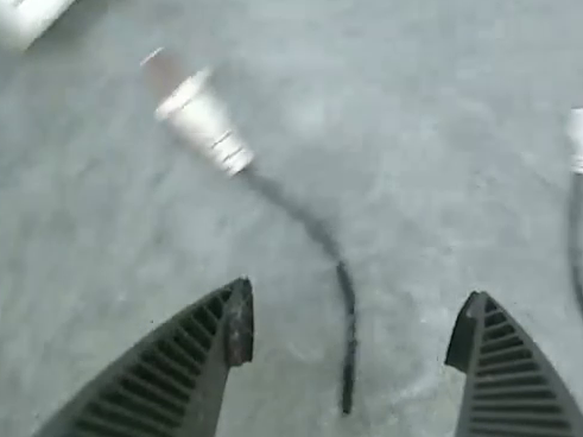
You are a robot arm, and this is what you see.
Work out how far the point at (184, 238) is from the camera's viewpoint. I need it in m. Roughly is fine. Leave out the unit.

0.20

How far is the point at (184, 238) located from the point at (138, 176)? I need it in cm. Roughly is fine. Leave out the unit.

3

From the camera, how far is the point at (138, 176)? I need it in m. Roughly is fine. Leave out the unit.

0.19

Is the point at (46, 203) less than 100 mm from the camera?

no

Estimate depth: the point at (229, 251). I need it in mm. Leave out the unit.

209

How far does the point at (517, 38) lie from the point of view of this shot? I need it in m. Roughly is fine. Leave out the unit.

0.30

